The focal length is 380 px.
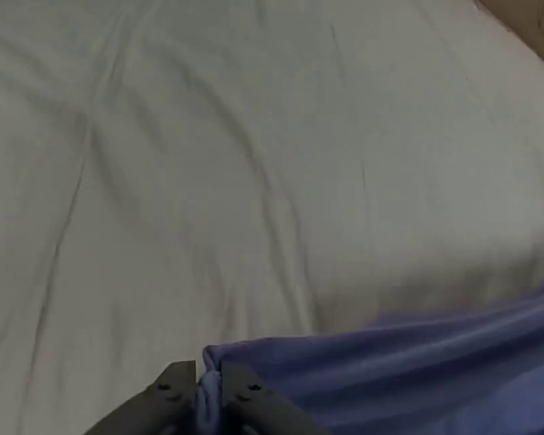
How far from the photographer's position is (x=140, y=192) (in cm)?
29.5

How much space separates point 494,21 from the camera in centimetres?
77.1

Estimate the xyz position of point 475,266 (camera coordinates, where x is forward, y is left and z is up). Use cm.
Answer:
(31.5, -18.4, -4.5)

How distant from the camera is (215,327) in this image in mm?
245

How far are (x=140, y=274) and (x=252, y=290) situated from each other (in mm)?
80

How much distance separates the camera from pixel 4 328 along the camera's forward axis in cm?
20.9

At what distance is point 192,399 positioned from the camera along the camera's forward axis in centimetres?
8.6

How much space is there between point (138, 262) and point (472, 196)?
1.071ft

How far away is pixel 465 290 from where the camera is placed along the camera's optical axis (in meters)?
0.30

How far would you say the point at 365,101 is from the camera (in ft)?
1.39

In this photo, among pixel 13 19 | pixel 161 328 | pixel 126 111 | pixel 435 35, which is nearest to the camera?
pixel 161 328

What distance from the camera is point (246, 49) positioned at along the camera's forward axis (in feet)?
1.48

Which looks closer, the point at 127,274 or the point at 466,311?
the point at 127,274

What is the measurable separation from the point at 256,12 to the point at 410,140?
1.009 feet

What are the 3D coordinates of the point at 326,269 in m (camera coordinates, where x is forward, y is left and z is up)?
(0.287, -0.041, -0.039)

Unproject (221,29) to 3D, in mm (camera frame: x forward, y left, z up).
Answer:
(472, 62, 254)

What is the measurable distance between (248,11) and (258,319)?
0.46m

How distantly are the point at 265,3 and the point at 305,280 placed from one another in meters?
0.47

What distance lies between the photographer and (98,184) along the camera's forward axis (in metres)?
0.29

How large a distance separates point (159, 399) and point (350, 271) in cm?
22.4

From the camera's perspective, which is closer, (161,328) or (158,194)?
(161,328)

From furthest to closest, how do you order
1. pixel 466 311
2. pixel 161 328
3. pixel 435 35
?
1. pixel 435 35
2. pixel 466 311
3. pixel 161 328
